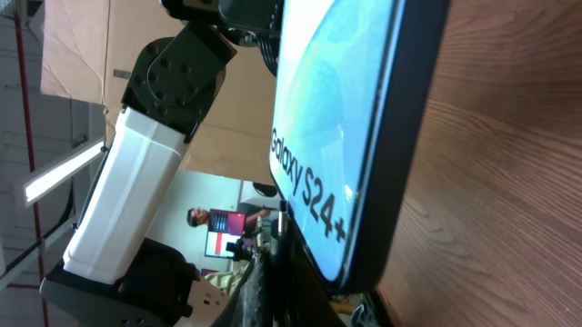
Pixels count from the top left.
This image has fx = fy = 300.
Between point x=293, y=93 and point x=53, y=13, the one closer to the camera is point x=293, y=93.
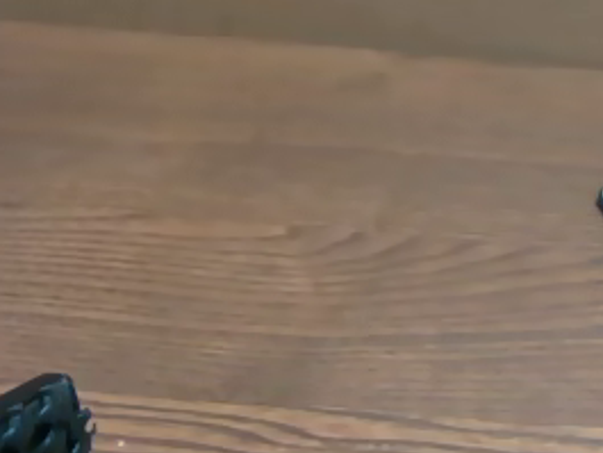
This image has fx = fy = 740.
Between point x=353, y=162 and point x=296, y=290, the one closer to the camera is point x=296, y=290.
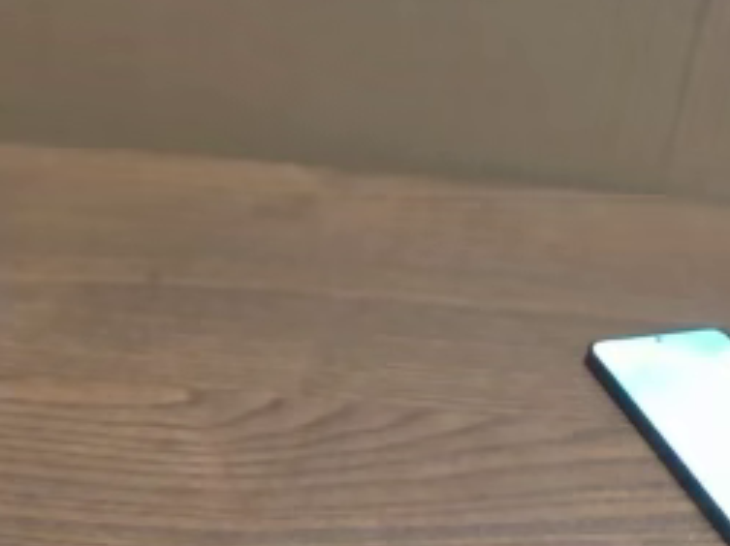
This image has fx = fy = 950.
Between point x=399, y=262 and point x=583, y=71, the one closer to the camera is point x=399, y=262.
